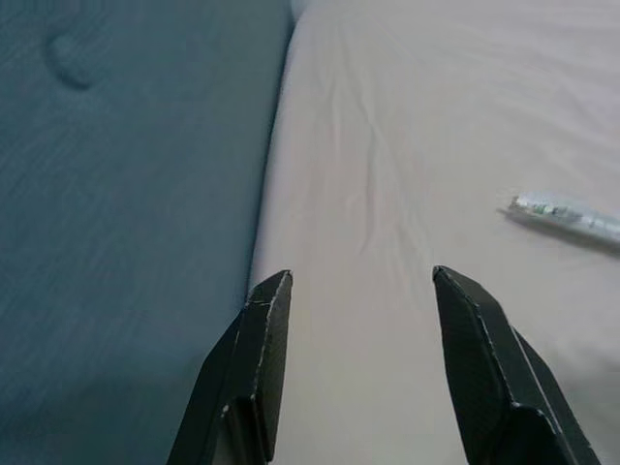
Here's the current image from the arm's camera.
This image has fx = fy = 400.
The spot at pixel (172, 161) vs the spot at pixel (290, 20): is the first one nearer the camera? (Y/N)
Y
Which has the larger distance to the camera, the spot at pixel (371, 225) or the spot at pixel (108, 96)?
The spot at pixel (371, 225)
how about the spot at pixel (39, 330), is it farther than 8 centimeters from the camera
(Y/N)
Y
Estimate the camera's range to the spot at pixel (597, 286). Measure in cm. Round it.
32 centimeters
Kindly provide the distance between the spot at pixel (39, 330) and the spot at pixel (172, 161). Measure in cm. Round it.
12 centimeters
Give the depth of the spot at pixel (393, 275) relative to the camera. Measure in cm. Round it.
35 centimeters
